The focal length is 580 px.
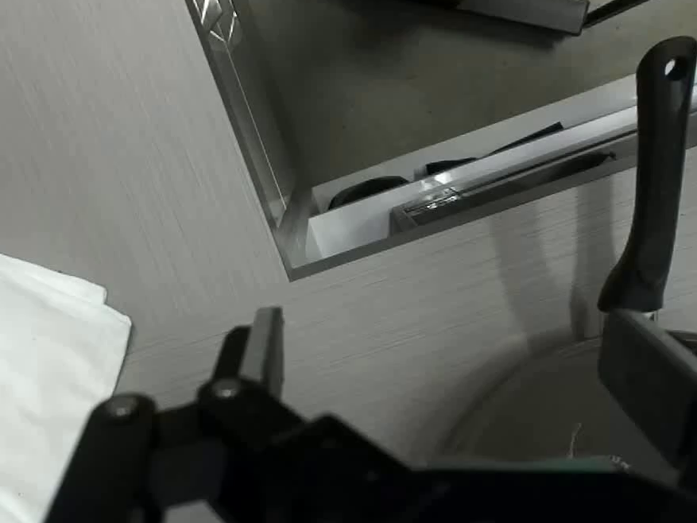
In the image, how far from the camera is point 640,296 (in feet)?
1.355

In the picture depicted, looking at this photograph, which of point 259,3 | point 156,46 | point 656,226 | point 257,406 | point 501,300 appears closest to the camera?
point 257,406

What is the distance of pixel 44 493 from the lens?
0.504m

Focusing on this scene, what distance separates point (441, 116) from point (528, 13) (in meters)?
0.281

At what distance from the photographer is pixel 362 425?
50.0 cm

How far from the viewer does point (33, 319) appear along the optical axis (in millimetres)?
472

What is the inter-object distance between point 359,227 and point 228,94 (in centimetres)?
50.3

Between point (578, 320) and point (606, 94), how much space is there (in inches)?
39.23

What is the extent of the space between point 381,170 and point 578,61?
516mm

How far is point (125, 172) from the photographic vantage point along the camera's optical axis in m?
0.448

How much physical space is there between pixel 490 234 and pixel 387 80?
0.990 metres

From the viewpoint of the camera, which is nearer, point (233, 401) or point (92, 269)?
point (233, 401)

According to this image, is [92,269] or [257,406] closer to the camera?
[257,406]

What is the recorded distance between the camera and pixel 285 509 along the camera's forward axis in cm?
9.6

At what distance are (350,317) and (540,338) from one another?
15.7 centimetres

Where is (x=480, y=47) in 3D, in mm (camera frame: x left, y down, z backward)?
(-303, -493, -1355)

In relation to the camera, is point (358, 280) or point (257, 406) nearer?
point (257, 406)

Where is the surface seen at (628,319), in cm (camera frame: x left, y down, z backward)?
(-7.4, 1.6, -15.7)

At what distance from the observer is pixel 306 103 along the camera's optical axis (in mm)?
1374

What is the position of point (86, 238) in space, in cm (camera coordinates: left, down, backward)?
(20.9, -1.9, -45.9)

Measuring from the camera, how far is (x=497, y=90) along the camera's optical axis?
4.512ft

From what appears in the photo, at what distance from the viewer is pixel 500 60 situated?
1362mm

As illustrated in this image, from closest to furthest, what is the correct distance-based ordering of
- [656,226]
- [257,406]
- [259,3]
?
[257,406], [656,226], [259,3]
